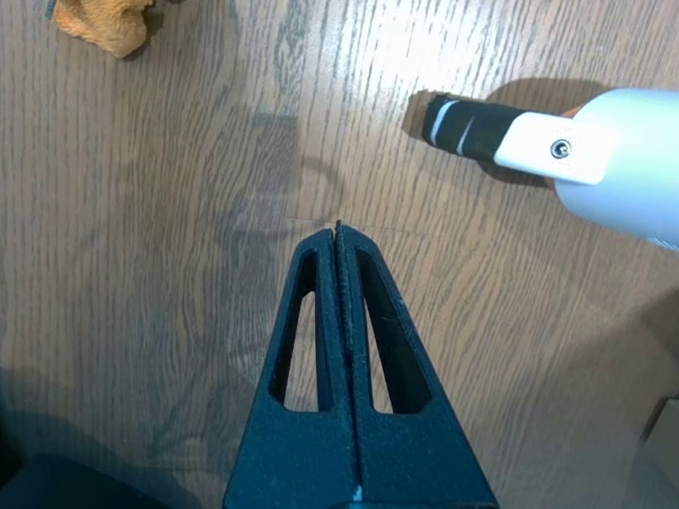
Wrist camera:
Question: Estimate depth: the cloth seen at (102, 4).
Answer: Around 30.1 cm

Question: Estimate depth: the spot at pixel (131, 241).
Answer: Around 41.8 cm

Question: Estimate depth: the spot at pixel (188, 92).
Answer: Around 38.1 cm

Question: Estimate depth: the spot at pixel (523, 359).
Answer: Around 47.9 cm

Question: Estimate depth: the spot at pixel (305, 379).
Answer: Around 47.3 cm

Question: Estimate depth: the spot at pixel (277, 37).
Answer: Around 37.2 cm

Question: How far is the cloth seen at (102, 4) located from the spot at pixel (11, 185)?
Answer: Around 18.2 cm

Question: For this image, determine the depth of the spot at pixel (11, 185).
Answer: Around 39.7 cm

